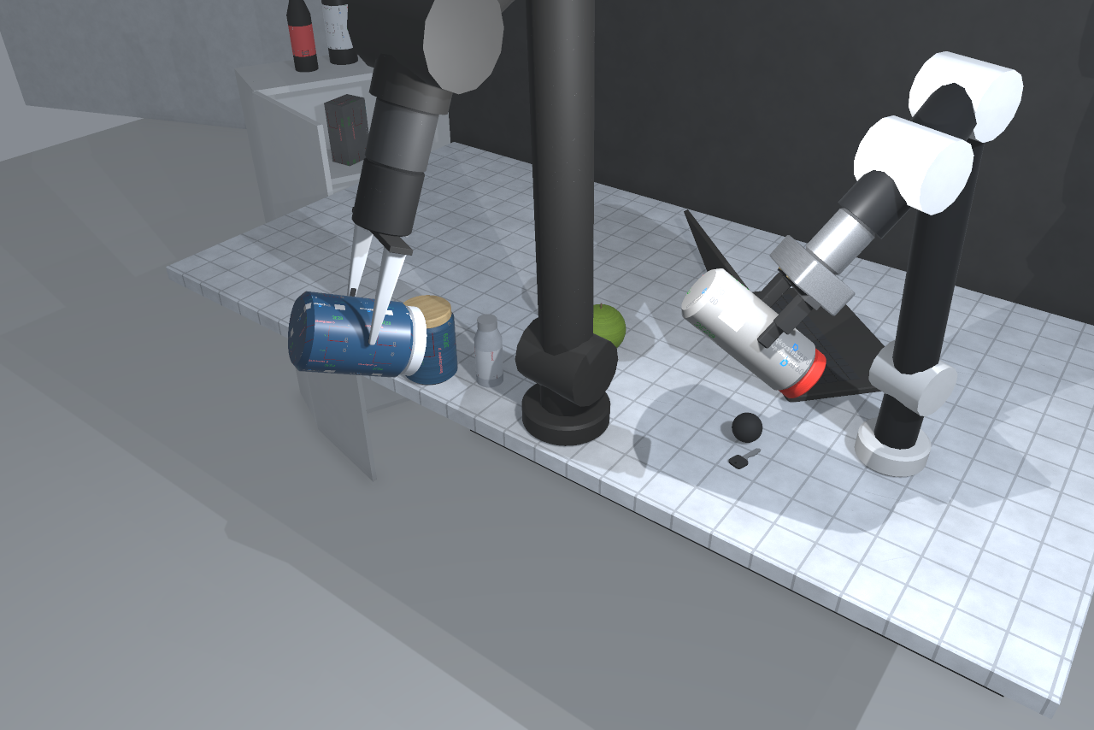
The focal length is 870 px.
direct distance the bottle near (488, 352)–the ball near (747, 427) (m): 0.39
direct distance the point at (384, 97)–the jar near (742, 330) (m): 0.41
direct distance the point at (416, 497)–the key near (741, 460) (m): 1.48
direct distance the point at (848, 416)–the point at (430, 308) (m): 0.64
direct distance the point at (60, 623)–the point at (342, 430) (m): 0.86
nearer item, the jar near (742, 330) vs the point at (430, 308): jar near (742, 330)
